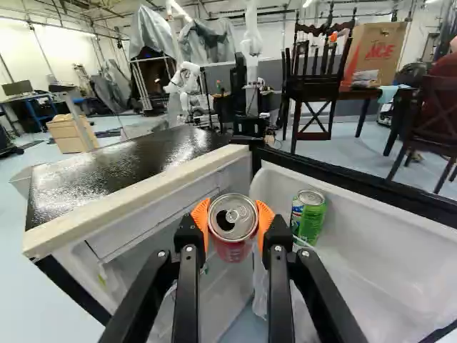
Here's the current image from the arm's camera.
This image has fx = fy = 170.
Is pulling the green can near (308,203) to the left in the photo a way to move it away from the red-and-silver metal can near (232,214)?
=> no
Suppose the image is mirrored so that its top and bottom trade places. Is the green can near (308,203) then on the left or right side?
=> right
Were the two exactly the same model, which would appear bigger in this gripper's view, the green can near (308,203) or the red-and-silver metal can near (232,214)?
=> the red-and-silver metal can
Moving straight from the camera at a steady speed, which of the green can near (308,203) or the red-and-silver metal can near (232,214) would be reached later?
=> the green can
